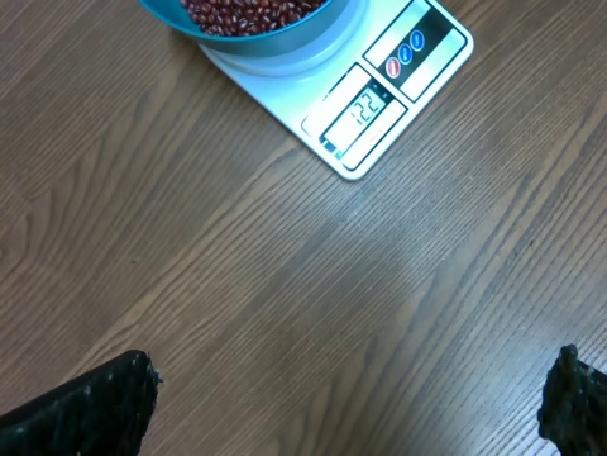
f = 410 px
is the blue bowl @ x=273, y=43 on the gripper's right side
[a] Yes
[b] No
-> [b] No
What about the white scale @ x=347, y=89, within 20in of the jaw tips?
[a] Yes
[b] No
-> [a] Yes
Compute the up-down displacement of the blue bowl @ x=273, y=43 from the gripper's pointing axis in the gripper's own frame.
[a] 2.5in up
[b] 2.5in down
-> [a] 2.5in up
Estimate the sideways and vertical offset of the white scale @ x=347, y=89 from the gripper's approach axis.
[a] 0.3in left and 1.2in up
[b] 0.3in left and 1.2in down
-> [a] 0.3in left and 1.2in up
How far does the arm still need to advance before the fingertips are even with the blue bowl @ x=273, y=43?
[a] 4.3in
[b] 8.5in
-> [b] 8.5in
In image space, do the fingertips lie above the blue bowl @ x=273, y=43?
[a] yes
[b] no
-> [b] no
